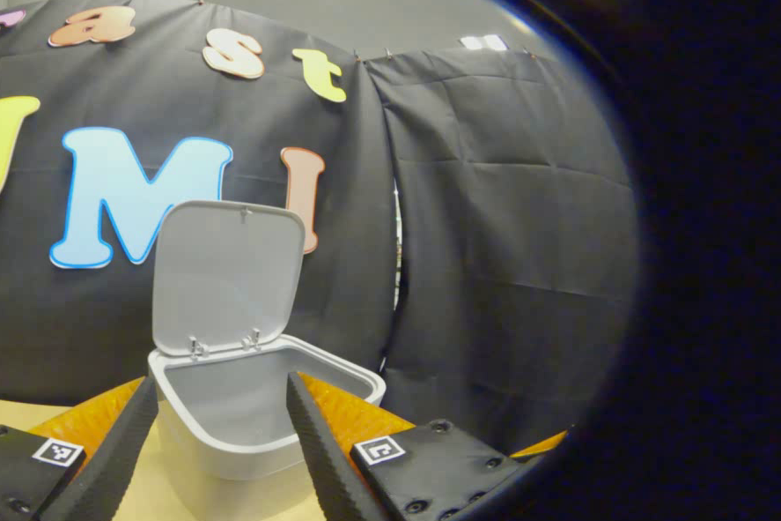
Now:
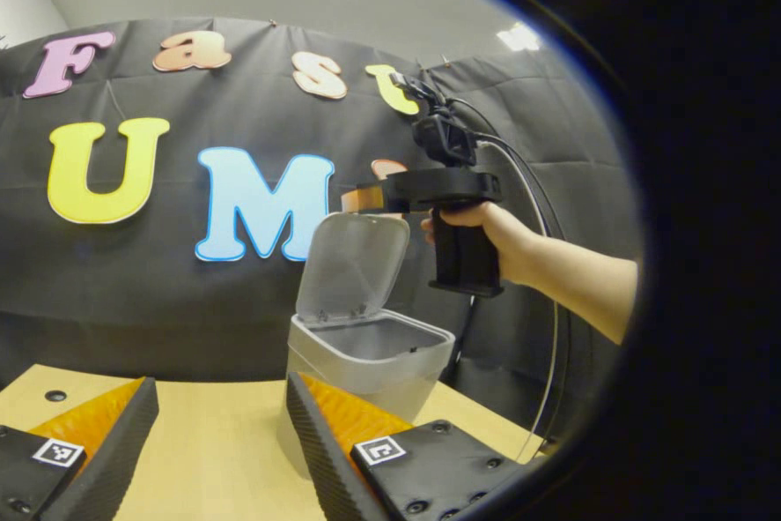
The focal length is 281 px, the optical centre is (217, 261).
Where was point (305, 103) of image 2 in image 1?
[208, 80]
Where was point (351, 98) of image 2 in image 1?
[268, 79]
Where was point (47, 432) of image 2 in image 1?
on the gripper
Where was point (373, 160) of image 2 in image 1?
[283, 147]
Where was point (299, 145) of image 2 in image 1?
[193, 126]
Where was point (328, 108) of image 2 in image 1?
[237, 88]
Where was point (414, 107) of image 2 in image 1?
[341, 95]
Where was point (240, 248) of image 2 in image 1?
[106, 251]
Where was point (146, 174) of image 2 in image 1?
[2, 162]
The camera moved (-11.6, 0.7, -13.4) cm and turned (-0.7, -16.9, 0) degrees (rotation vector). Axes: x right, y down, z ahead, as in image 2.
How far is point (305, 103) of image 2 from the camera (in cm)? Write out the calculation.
Same point in image 1: (208, 80)
Lens distortion: too large to triangulate
Depth ≈ 70.6 cm
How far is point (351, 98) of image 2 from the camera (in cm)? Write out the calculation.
Same point in image 1: (268, 79)
Lens distortion: too large to triangulate
Depth ≈ 69.4 cm
